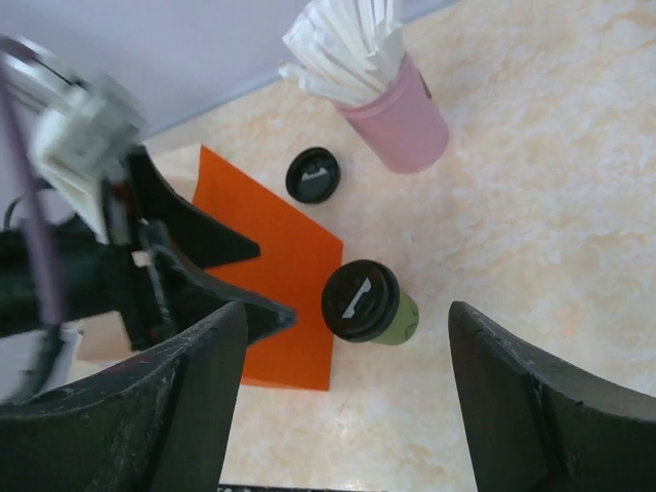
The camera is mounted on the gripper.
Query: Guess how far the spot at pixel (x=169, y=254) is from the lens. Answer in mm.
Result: 226
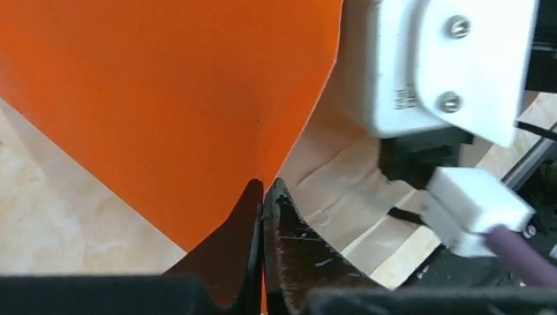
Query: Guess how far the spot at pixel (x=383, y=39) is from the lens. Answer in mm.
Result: 119
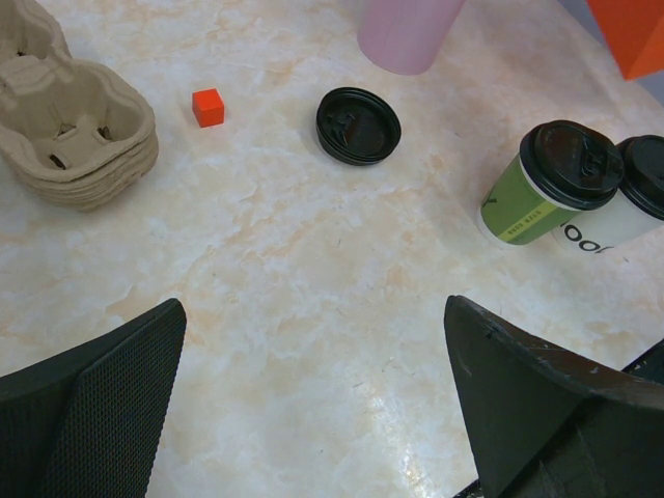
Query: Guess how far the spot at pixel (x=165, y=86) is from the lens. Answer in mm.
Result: 466
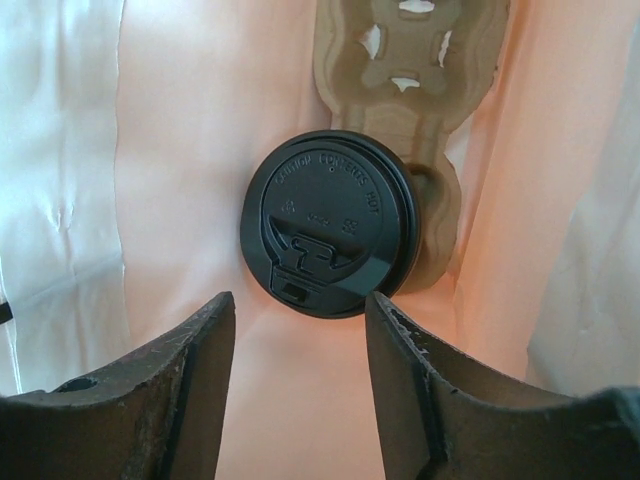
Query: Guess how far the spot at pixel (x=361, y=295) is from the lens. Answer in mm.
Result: 202
